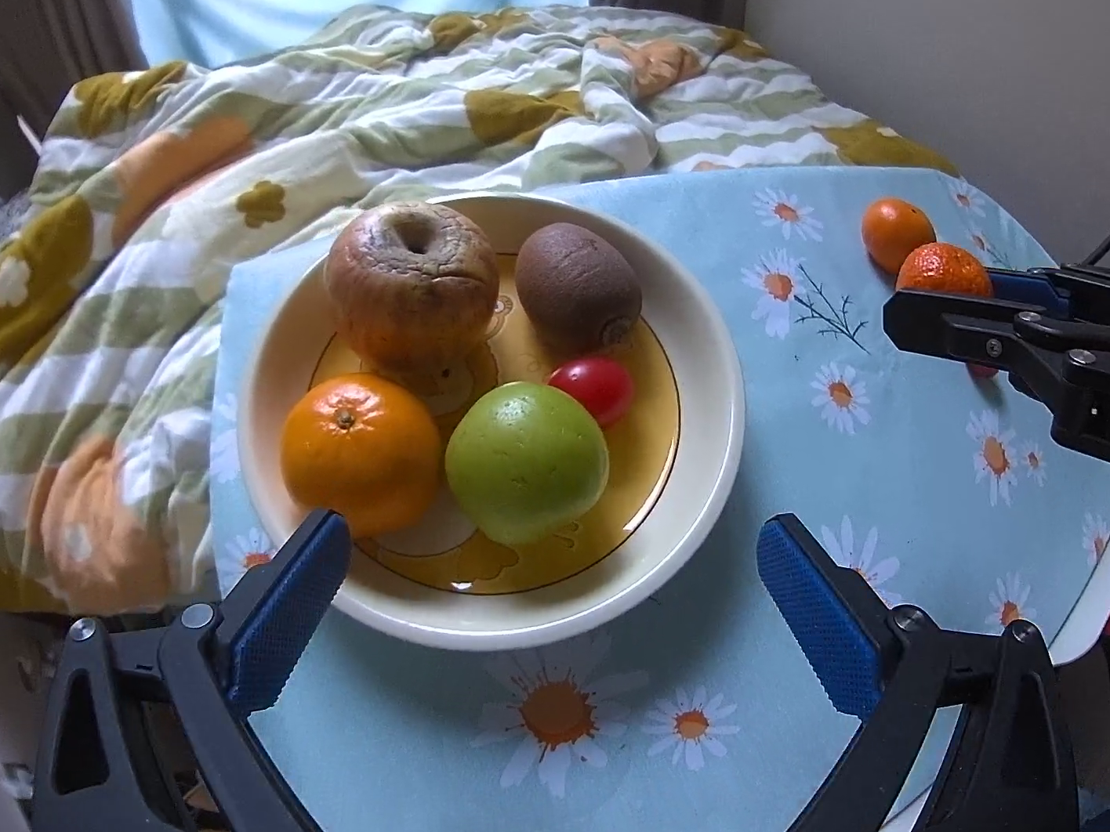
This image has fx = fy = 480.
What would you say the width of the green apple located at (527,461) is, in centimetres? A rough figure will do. 5 cm
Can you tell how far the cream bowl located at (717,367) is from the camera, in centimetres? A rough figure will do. 19 cm
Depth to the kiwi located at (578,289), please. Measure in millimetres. 191 mm
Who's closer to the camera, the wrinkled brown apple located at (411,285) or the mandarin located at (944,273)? The mandarin
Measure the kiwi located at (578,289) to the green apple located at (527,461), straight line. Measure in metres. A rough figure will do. 0.08 m
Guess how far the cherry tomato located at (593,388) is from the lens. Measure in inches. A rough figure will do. 7 in
